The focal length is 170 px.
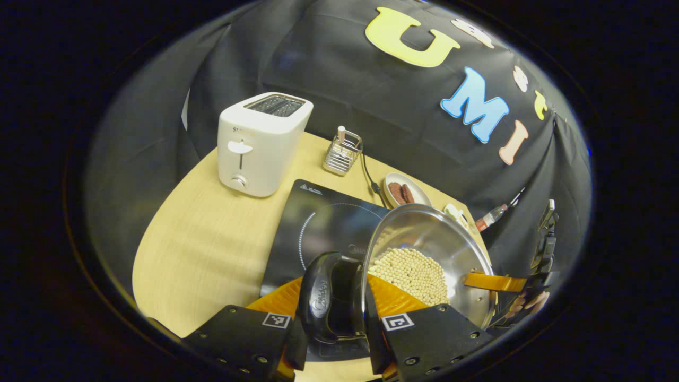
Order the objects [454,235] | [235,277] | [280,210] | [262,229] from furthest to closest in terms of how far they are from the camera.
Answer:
[280,210]
[262,229]
[454,235]
[235,277]

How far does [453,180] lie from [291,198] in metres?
0.845

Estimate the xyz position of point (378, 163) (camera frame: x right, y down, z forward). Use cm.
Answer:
(15.8, -13.8, 64.4)

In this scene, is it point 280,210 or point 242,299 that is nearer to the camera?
point 242,299

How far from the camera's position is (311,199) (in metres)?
0.305

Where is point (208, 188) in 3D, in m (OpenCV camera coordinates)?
(-0.270, -0.015, 0.276)

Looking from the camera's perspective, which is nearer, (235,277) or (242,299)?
(242,299)

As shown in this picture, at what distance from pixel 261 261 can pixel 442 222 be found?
0.301 m

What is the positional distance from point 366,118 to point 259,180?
18.30 inches

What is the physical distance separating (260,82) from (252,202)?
19.12 inches

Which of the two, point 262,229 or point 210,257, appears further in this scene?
point 262,229

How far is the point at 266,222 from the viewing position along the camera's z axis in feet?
0.958

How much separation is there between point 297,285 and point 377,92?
2.034 feet

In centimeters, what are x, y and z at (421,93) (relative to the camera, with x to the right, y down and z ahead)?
(30.3, -41.5, 45.6)

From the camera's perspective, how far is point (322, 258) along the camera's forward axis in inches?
4.26

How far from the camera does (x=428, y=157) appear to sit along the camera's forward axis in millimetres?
672

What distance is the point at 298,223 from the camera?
0.844 ft

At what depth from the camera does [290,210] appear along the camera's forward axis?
0.879 feet

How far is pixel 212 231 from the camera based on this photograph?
0.749 ft

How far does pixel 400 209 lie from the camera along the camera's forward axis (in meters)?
0.195

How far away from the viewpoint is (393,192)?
510 mm

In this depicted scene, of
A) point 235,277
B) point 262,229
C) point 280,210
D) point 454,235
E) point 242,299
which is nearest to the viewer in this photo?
point 242,299

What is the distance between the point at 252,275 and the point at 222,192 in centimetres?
19.5
